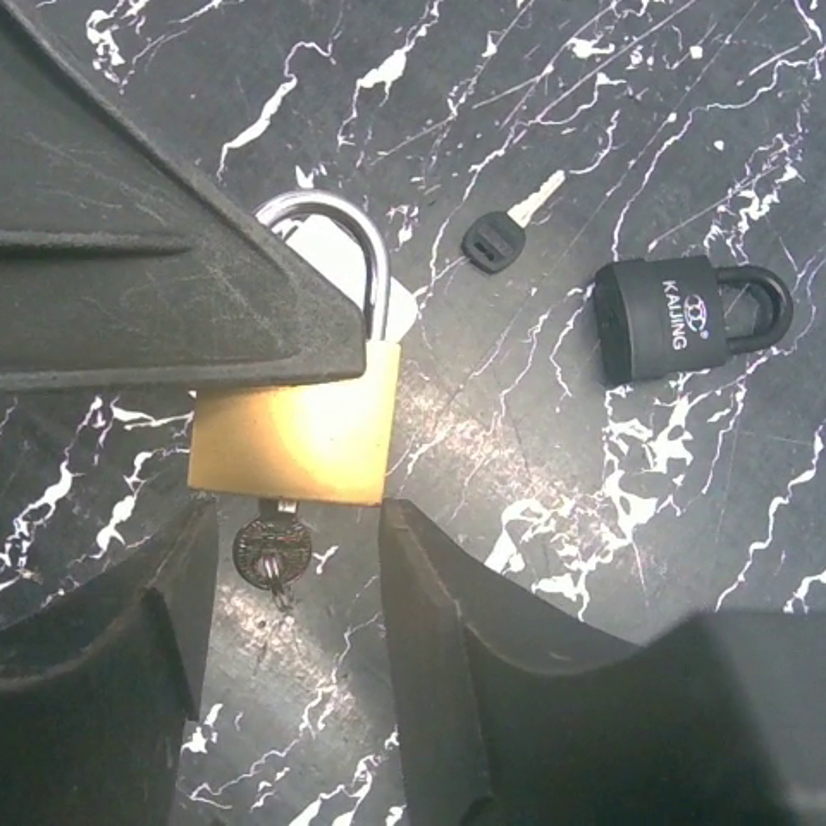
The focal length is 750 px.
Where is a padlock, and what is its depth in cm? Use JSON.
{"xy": [658, 296], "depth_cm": 33.7}
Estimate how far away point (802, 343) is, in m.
0.361
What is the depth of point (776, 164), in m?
0.366
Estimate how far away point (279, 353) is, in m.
0.126
